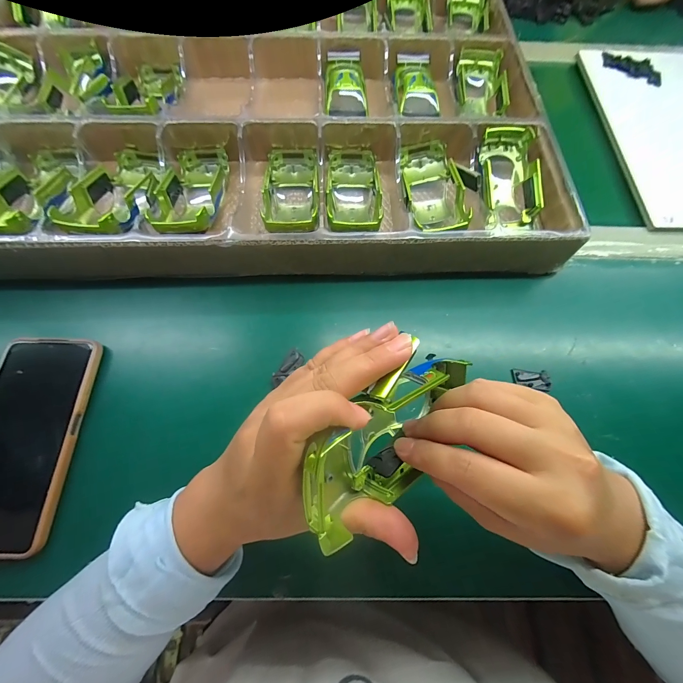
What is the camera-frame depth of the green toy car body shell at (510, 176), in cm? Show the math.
Opposite edges: (505, 125), (514, 227)
Actual size across the line of sight ≈ 11.0 cm
Apparent size = √((514 − 505)² + (227 − 125)²) = 102 px
Focal length ≈ 300 px
Depth = focal length × actual size ÷ apparent size = 300 × 11.0 ÷ 102 = 32.4 cm
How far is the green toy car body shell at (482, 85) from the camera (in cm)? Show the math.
Opposite edges: (481, 48), (481, 115)
Actual size across the line of sight ≈ 8.4 cm
Apparent size = 115 − 48 = 67 px
Depth = focal length × actual size ÷ apparent size = 300 × 8.4 ÷ 67 = 37.6 cm
